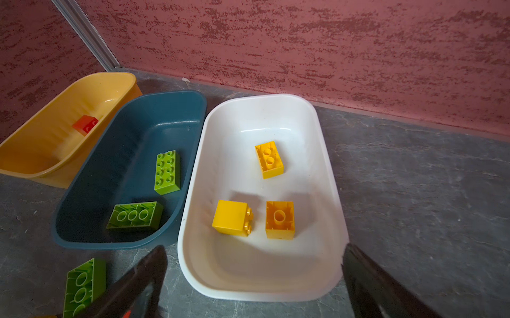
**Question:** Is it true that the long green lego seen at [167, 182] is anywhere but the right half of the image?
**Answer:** yes

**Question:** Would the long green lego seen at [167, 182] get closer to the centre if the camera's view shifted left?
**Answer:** yes

